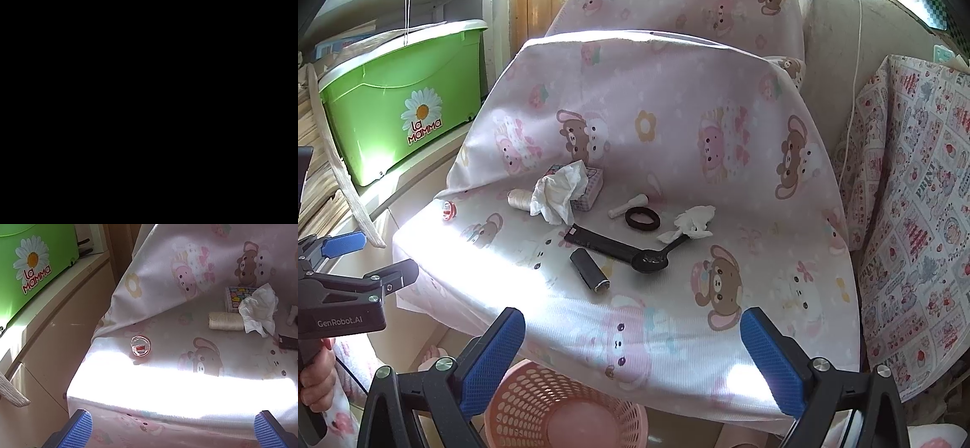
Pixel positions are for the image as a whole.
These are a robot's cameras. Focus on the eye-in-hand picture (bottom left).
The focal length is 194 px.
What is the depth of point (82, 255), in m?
0.50
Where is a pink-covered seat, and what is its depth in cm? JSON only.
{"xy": [205, 378], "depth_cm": 20.7}
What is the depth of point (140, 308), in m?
0.26
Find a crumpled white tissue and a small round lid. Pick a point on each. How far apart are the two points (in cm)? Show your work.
Crumpled white tissue: at (259, 308), depth ≈ 23.2 cm
Small round lid: at (141, 345), depth ≈ 23.3 cm
Gap across the image ≈ 16.1 cm
Depth gap = 23.3 - 23.2 = 0.1 cm
Straight-line distance = √(gap across the image² + depth gap²) = √(16.1² + 0.1²) = 16.1 cm
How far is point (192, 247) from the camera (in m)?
0.22
